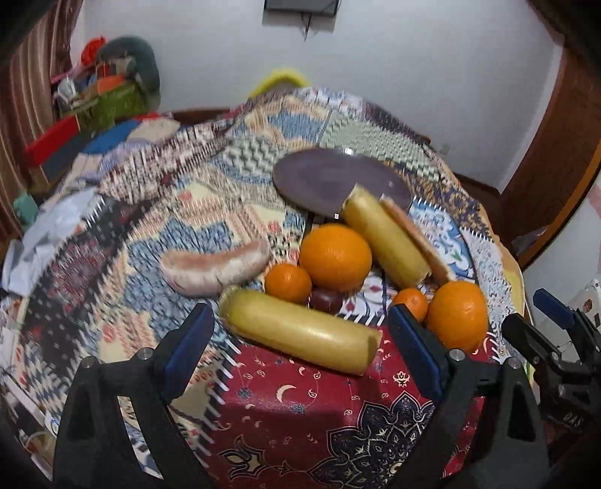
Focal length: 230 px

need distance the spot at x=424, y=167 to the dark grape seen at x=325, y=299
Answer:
Approximately 15.2 inches.
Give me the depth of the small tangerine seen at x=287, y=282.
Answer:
Approximately 6.6 inches.
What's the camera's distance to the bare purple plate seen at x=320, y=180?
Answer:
Approximately 12.2 inches.
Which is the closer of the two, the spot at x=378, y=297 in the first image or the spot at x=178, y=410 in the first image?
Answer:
The spot at x=178, y=410 in the first image.
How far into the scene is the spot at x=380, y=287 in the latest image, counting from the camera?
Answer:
Approximately 8.1 inches.
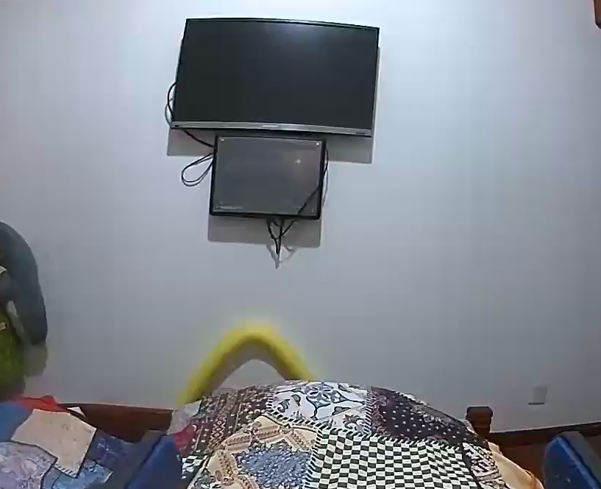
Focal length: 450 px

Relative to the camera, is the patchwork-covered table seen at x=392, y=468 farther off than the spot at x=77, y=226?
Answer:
No.
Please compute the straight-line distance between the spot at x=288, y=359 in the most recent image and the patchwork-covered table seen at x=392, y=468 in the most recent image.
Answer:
Approximately 40.5 inches.
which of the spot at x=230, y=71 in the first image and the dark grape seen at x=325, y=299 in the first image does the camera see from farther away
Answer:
The spot at x=230, y=71 in the first image.
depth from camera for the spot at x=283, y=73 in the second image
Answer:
Approximately 61.0 inches.
